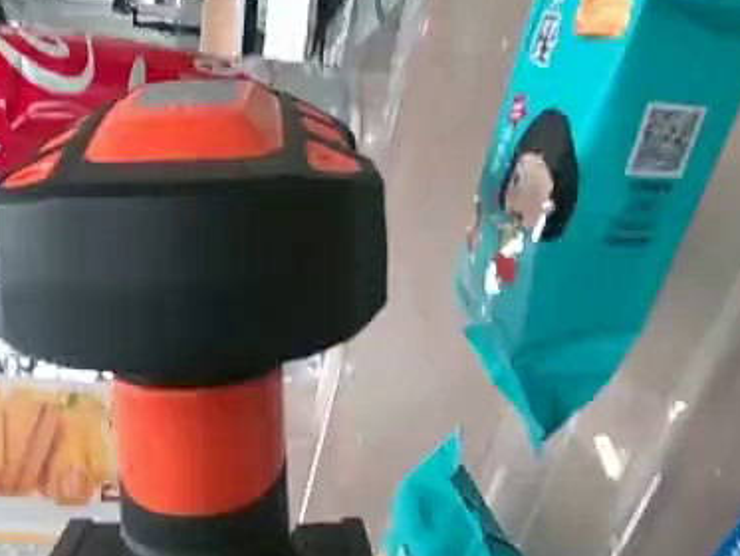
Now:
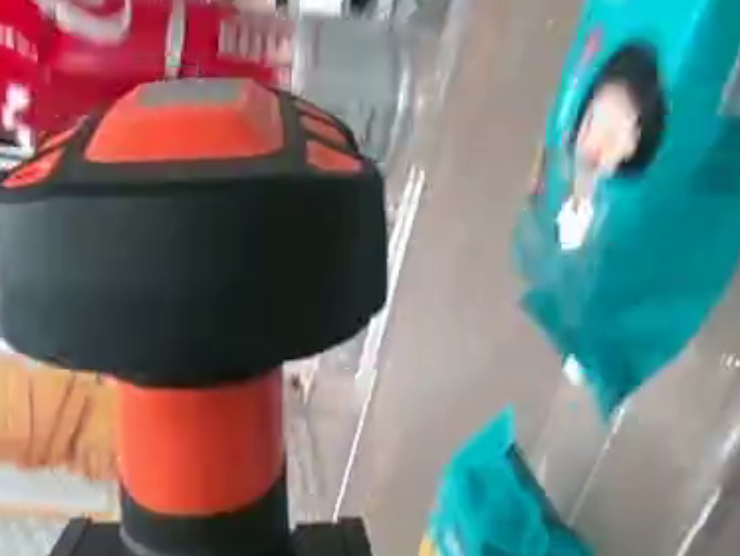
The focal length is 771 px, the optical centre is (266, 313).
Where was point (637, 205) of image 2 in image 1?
[557, 257]
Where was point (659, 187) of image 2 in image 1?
[576, 241]
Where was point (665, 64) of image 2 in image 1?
[577, 135]
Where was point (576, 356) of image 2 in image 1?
[510, 390]
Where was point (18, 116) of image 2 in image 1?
out of view
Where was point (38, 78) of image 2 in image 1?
[5, 127]
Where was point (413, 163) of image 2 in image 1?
hidden
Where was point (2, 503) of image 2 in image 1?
out of view
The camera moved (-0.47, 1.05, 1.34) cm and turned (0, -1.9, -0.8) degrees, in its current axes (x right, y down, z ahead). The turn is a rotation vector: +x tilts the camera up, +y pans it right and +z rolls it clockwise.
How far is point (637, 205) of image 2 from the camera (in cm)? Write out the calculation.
Same point in image 1: (557, 257)
Lens distortion: small
With the camera's turn undone = (557, 257) rotated by (0, 1.9, 0.8) degrees = (587, 261)
Parallax in y = 261 - 205 = 56 px
Pixels from centre = 261 - 313 = -52 px
Depth = (focal length · move down - pixels from centre · move ahead) / parallax = (771 · 1.05 - (-52) · 1.34) / 56 = (809.55 - (-69.68)) / 56 = 879.23 / 56 = 15.7 cm
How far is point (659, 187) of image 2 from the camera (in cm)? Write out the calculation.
Same point in image 1: (576, 241)
Lens distortion: small
With the camera's turn undone = (576, 241) rotated by (0, 1.9, 0.8) degrees = (607, 245)
Parallax in y = 245 - 187 = 58 px
Pixels from centre = 245 - 313 = -68 px
Depth = (focal length · move down - pixels from centre · move ahead) / parallax = (771 · 1.05 - (-68) · 1.34) / 58 = (809.55 - (-91.12)) / 58 = 900.67 / 58 = 15.5 cm
